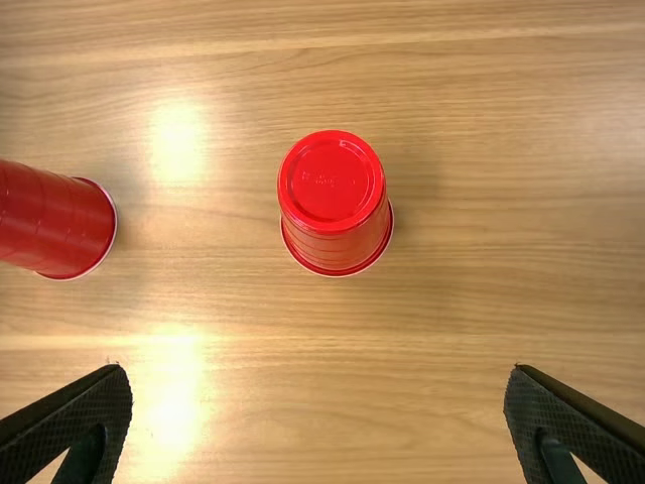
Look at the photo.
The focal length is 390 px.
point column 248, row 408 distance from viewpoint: 12.6 inches
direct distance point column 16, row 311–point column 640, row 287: 21.0 inches
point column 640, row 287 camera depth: 12.2 inches
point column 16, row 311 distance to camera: 13.8 inches
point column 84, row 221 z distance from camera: 12.7 inches
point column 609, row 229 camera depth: 12.6 inches
